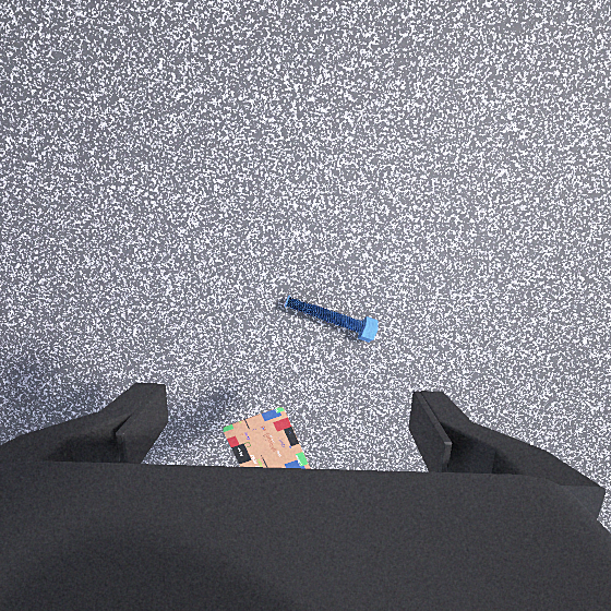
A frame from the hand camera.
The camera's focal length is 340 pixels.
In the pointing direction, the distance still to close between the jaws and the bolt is 12.5 cm.
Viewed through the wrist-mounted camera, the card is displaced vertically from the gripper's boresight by 11.2 cm down.
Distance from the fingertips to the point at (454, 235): 18.6 cm.
